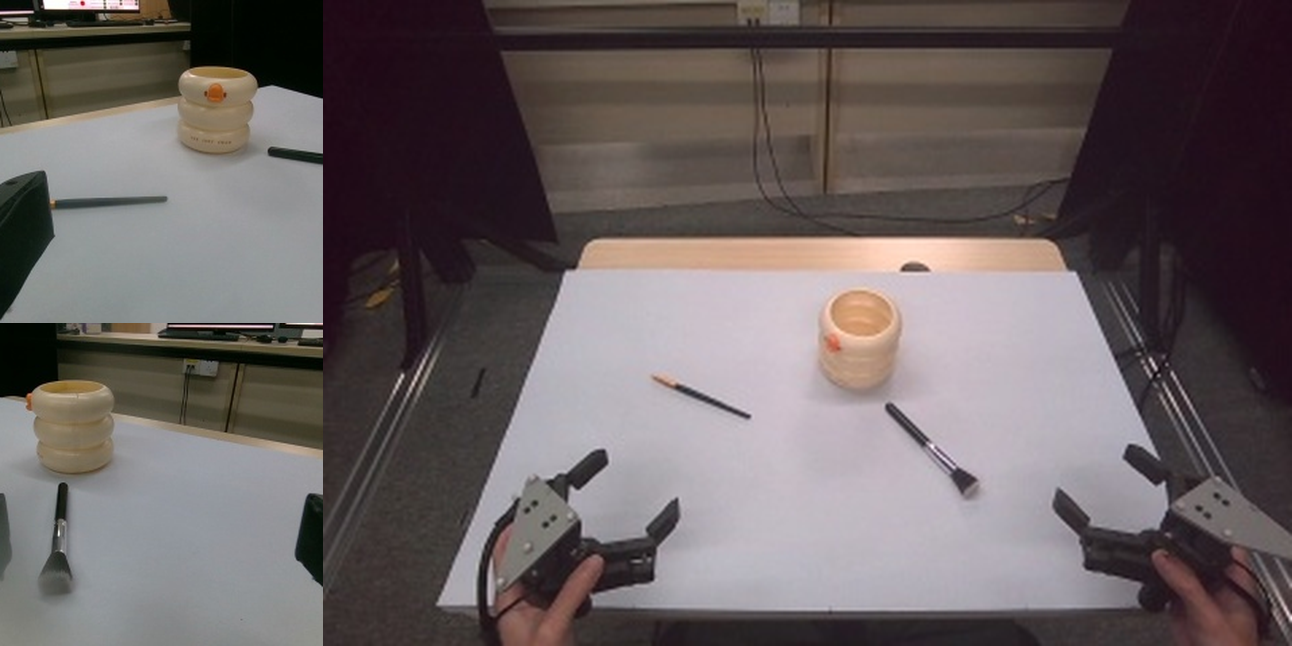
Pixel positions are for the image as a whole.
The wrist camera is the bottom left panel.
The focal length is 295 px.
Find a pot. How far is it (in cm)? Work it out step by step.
Location: (73, 426)
Endpoints: (34, 427), (112, 427)
Apparent size = 112 - 34 = 78 px
Physical size ≈ 9.6 cm
Depth = focal length · physical size / apparent size = 295 · 9.6 / 78 = 36.3 cm
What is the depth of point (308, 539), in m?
0.083
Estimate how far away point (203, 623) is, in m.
0.193
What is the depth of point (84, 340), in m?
1.334
